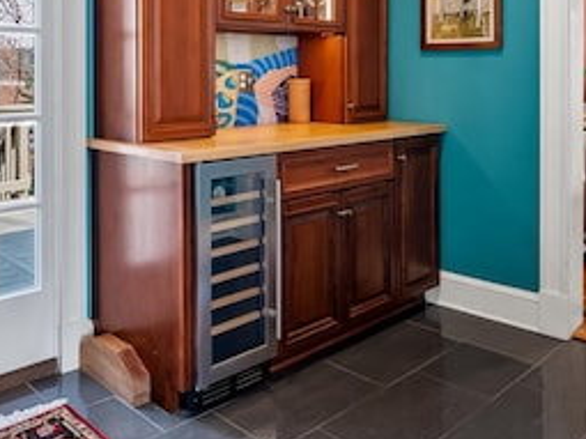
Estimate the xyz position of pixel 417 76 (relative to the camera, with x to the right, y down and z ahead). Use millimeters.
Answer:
(659, -789, 3561)

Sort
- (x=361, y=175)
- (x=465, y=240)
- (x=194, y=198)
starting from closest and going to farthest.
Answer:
(x=194, y=198)
(x=361, y=175)
(x=465, y=240)

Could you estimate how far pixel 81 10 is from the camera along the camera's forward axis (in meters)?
2.43

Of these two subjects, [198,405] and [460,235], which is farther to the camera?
[460,235]

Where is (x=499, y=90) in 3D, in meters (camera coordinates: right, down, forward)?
(1.00, -0.65, 3.28)

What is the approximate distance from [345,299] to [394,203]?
0.55 meters

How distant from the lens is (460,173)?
11.5 feet

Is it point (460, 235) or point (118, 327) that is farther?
point (460, 235)

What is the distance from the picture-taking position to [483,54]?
330cm

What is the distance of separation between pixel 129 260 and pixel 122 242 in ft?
0.28

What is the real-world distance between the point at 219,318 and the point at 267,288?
237 millimetres

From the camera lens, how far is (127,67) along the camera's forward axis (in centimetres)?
242

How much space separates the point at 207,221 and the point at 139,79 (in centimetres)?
62

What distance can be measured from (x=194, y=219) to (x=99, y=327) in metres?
0.80

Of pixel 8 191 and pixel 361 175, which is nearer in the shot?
pixel 8 191

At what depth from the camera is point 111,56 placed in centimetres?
249

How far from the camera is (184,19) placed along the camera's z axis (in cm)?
247

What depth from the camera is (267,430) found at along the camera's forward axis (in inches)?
91.0

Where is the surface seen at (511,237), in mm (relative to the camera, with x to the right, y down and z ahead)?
(1032, 65, 3355)

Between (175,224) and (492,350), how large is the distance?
1593 mm

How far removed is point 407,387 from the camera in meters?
2.68

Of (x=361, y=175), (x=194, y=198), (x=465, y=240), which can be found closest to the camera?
(x=194, y=198)

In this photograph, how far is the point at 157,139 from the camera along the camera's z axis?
2463mm
